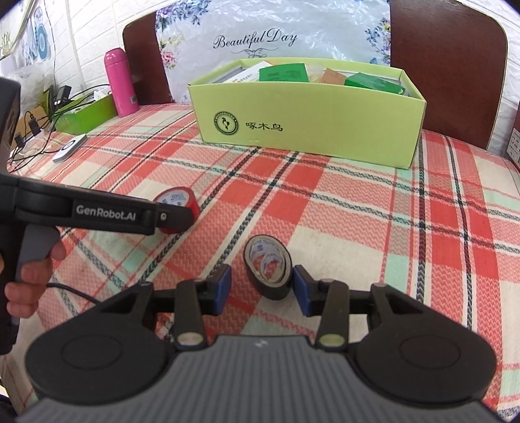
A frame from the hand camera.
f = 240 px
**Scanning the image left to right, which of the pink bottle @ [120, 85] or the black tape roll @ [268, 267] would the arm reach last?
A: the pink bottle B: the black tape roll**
B

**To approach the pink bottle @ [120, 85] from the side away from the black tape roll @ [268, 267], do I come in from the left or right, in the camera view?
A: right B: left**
B

